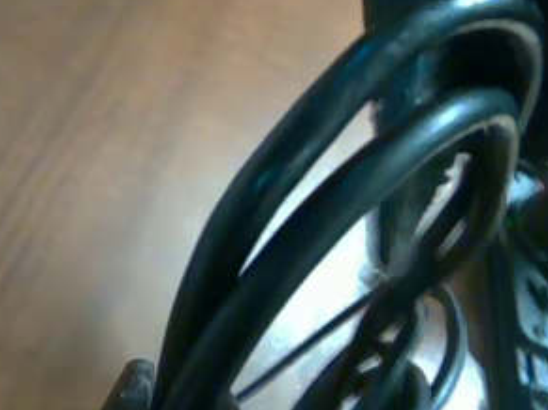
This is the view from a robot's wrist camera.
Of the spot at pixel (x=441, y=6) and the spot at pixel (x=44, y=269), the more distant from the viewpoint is the spot at pixel (x=44, y=269).
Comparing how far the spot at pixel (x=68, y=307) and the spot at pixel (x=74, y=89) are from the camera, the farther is the spot at pixel (x=74, y=89).
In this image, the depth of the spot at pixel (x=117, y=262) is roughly 35 cm.
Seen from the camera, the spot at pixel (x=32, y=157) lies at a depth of 35 cm.
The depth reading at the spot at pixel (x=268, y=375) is 36 cm.
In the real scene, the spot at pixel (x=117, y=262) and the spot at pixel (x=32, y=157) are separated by 8 cm, point to point.
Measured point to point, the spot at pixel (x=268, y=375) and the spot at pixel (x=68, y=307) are 12 cm apart.
